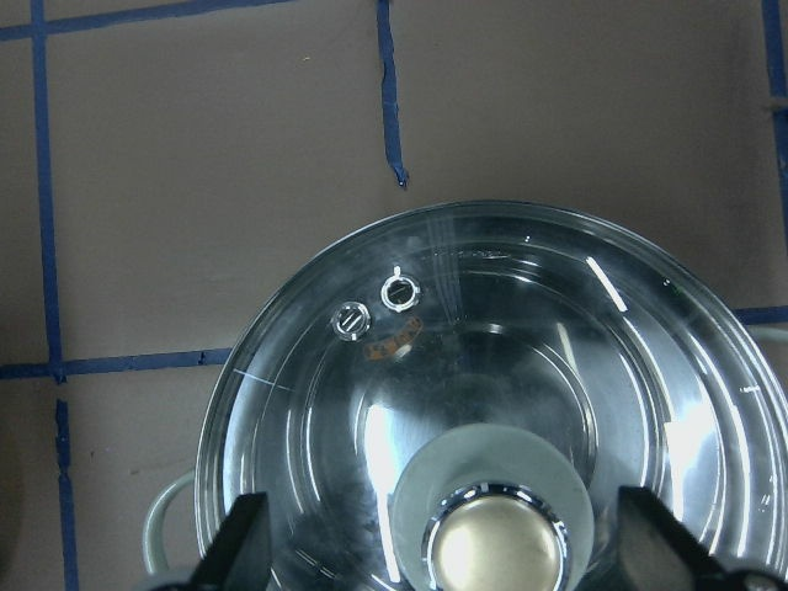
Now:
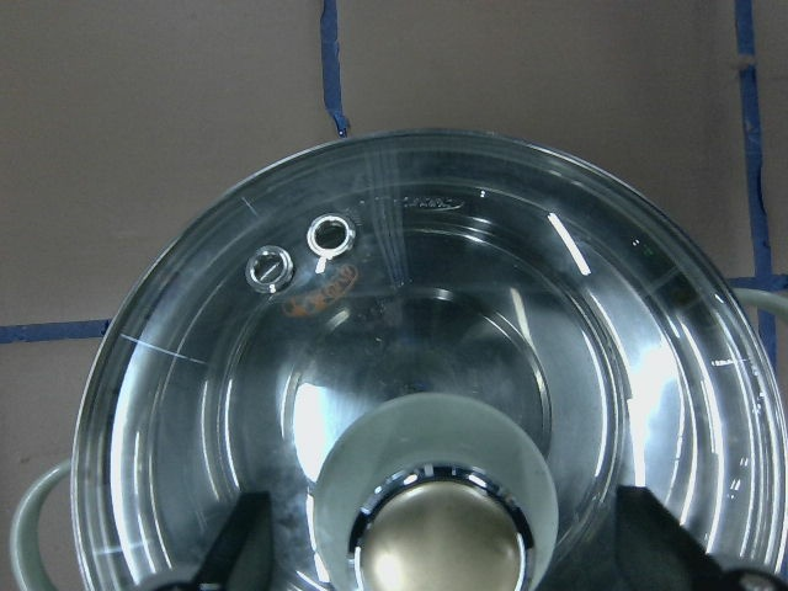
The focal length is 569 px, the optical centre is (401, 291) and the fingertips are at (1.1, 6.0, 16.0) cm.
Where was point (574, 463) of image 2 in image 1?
[618, 480]
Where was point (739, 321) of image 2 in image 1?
[756, 357]
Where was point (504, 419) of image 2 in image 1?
[547, 445]
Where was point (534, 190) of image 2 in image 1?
[572, 246]
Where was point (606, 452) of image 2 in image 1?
[648, 470]
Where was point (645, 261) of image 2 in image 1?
[672, 305]
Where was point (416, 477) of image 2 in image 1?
[474, 493]
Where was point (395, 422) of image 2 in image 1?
[457, 448]
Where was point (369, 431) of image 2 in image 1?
[436, 454]
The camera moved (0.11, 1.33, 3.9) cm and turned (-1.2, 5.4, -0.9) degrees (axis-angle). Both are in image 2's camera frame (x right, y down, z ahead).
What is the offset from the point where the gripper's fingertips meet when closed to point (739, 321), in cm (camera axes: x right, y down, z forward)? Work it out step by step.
Match in image 1: (756, 357)
Lens distortion: small
With the camera's turn undone = (756, 357) rotated by (1.2, -5.4, 0.9) degrees = (684, 347)
Shift in x = 684 - 739 = -55 px
Pixels from centre = 684 - 401 = 283 px
Depth = (focal length * move right - pixels from centre * move ahead) / shift = (569 * 0.11 - 283 * 3.9) / (-55) = (62.59 - 1103.7) / (-55) = -1041.11 / (-55) = 18.9 cm
Right of the camera = (x - centre x) * depth / focal length = (739 - 401) * 18.9 / 569 = 11.2 cm
Down from the camera = (y - centre y) * depth / focal length = (321 - 291) * 18.9 / 569 = 1.0 cm
From the fingertips = (right, down, depth) - fingertips = (11.2, 1.0, 18.9) - (1.1, 6.0, 16.0) = (10.1, -5.0, 2.9) cm
Would the fingertips close on that exact spot? no
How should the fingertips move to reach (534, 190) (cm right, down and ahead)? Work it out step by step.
Match in image 1: (572, 246)
Lens distortion: small
With the camera's turn undone = (572, 246) rotated by (1.2, -5.4, 0.9) degrees = (516, 237)
Shift in y = 237 - 190 = 47 px
Pixels from centre = 237 - 291 = -54 px
Depth = (focal length * move down - pixels from centre * move ahead) / shift = (569 * 1.33 - (-54) * 3.9) / 47 = (756.77 - (-210.6)) / 47 = 967.37 / 47 = 20.6 cm
Right of the camera = (x - centre x) * depth / focal length = (534 - 401) * 20.6 / 569 = 4.8 cm
Down from the camera = (y - centre y) * depth / focal length = (190 - 291) * 20.6 / 569 = -3.7 cm
From the fingertips = (right, down, depth) - fingertips = (4.8, -3.7, 20.6) - (1.1, 6.0, 16.0) = (3.7, -9.7, 4.6) cm
Would the fingertips close on that exact spot? no
